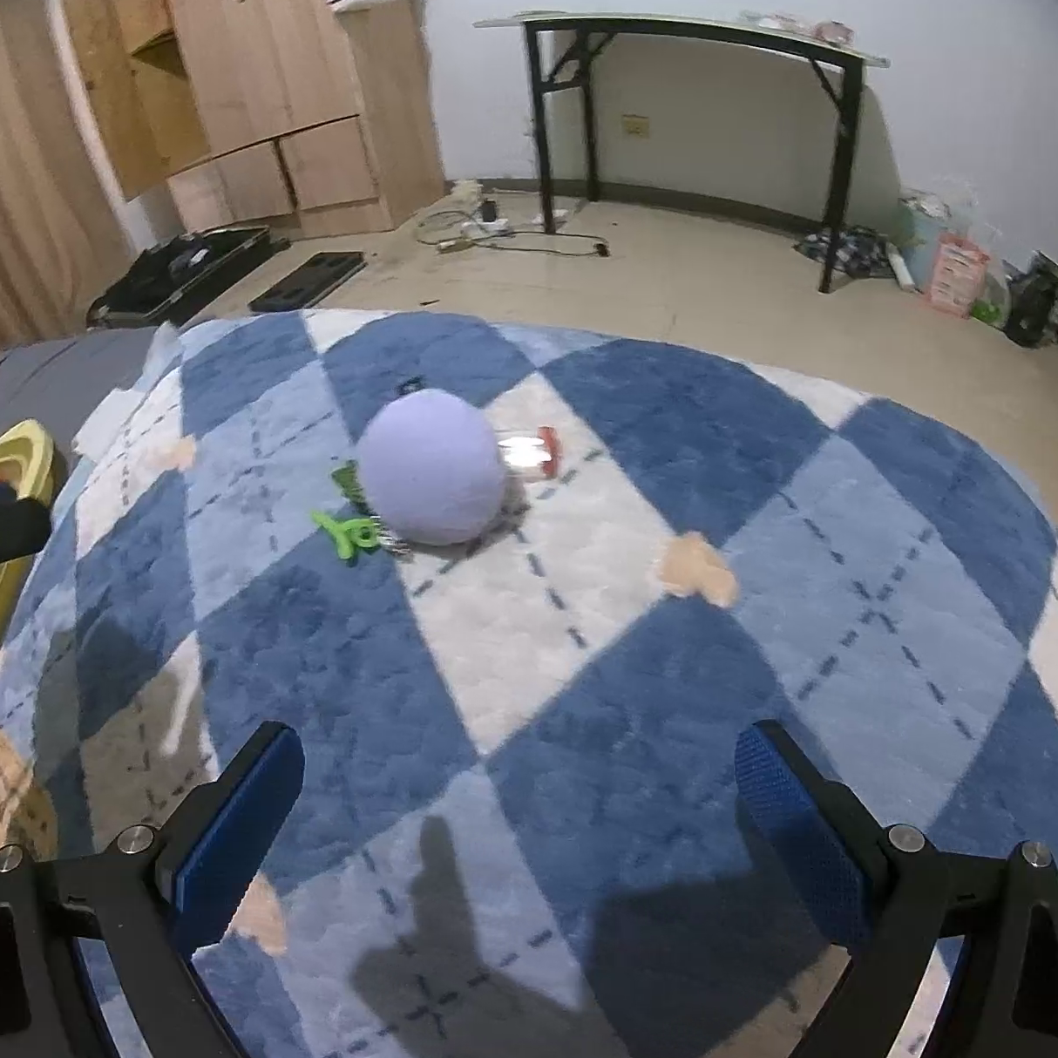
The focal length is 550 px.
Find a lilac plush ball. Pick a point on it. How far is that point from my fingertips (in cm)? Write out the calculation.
Where the fingertips would meet: at (514, 726), depth ≈ 12.9 cm
Lilac plush ball: at (430, 470), depth ≈ 19.9 cm
Ahead = object depth − fingertip depth = 19.9 − 12.9 = 7.0 cm
Right of the fingertips ≈ -3.0 cm
Down from the fingertips ≈ -7.6 cm
Distance = √(ahead² + right² + down²) = √(7.0² + (-3.0)² + (-7.6)²) = 10.8 cm
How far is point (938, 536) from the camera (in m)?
0.179
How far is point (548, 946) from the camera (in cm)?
14.2
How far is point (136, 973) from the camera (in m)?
0.039
